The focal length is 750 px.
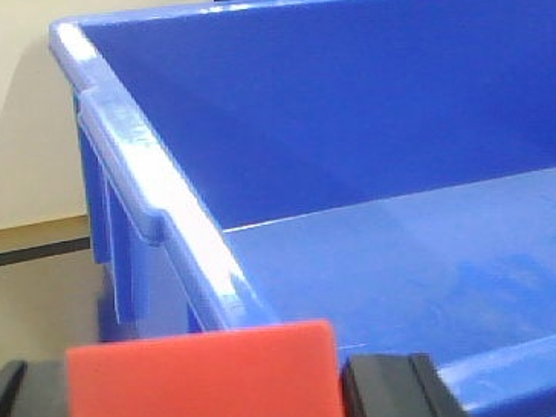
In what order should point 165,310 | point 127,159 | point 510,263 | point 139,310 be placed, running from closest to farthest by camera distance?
1. point 127,159
2. point 165,310
3. point 139,310
4. point 510,263

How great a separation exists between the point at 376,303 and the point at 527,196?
0.658ft

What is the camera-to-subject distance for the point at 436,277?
524 mm

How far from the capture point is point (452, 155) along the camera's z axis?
2.025 feet

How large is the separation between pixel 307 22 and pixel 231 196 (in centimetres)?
13.3

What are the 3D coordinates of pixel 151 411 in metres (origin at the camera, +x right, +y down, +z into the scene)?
(-0.015, 0.024, 0.087)

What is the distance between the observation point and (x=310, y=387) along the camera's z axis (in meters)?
0.09

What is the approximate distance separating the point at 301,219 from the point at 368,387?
0.48m

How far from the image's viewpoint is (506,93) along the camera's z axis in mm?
610

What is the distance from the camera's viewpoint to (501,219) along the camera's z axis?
0.59 meters

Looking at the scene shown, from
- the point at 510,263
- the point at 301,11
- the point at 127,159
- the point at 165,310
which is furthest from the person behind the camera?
the point at 510,263

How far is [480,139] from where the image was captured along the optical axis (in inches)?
24.50

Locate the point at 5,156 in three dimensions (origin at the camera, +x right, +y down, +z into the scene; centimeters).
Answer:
(-18.9, -3.6, 51.1)

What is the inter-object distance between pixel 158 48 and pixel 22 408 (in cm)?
39.6

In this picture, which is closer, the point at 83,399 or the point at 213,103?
the point at 83,399

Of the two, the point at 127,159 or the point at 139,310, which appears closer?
the point at 127,159

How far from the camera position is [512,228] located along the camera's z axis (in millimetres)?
584

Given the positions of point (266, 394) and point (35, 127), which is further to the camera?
point (35, 127)

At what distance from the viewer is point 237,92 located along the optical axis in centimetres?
50.6

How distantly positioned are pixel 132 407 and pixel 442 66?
1.702ft

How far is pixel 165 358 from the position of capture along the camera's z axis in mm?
89

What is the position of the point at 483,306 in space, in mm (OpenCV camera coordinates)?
(132, 64, 501)

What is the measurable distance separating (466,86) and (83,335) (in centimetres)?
34.0
